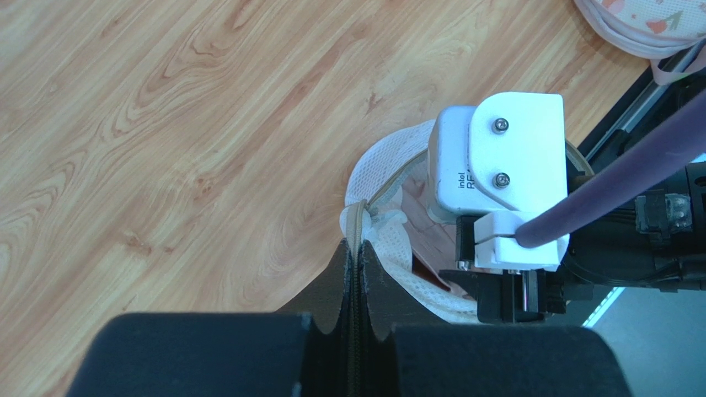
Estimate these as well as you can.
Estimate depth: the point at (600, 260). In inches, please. 6.5 in
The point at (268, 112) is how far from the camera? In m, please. 0.368 m
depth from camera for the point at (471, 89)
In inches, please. 15.2 in
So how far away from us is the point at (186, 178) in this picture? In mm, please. 364 mm
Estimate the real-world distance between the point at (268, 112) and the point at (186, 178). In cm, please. 10.7 cm
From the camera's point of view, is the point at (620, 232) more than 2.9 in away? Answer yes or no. Yes
